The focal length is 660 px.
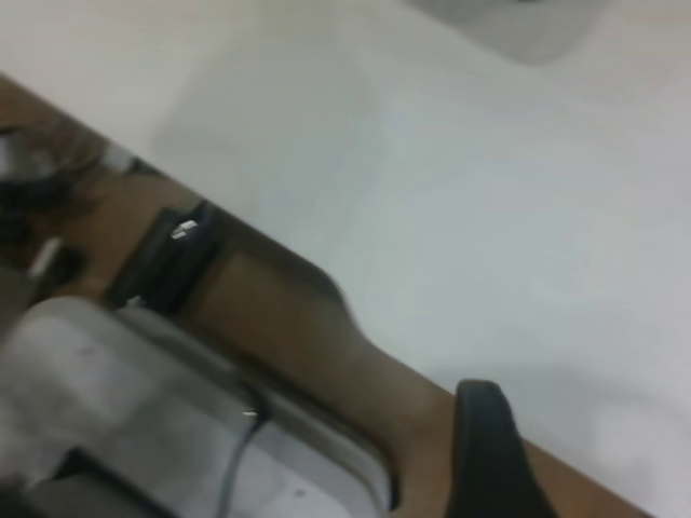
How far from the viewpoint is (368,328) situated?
425 millimetres

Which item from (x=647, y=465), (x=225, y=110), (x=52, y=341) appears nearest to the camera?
(x=647, y=465)

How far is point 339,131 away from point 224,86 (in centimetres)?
8.9

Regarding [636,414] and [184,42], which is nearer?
[636,414]

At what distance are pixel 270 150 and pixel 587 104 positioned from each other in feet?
0.685

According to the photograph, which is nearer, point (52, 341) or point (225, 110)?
point (225, 110)

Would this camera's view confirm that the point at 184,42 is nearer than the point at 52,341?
Yes

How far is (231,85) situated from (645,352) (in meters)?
0.320

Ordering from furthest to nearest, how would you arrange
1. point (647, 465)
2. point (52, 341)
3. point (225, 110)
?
point (52, 341) > point (225, 110) > point (647, 465)

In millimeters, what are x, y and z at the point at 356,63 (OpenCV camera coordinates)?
(12, -137, 448)

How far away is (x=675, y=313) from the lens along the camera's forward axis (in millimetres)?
400

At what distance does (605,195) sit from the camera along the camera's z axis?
1.359 feet

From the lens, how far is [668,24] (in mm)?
421

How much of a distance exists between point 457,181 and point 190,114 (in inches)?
7.51

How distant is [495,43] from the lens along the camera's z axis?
1.428 ft

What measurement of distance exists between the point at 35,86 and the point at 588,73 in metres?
0.386

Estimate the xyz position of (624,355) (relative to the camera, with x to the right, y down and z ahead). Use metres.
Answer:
(0.173, 0.055, 0.402)

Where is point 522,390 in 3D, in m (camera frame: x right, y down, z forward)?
(0.112, 0.078, 0.407)

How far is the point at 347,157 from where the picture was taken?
1.446ft

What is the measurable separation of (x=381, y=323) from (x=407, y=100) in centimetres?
14.9

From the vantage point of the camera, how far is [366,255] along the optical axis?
1.414 ft

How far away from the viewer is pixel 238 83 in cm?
45.9

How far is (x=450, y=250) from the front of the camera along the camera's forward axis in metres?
0.424
